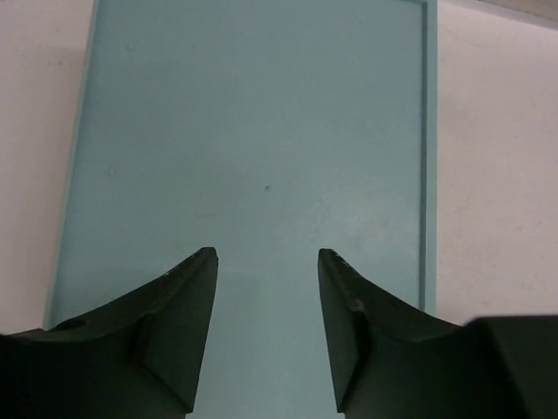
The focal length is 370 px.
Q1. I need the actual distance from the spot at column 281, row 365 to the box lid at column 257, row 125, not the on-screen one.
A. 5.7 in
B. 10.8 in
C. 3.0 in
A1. A

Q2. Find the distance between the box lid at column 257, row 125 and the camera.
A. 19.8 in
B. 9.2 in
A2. B

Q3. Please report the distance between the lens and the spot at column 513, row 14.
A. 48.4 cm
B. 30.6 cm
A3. A

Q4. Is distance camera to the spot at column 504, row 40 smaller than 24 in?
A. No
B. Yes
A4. B

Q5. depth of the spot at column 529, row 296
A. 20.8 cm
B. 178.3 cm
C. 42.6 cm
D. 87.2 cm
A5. C

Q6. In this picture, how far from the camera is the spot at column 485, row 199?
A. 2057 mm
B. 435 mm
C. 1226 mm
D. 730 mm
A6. B

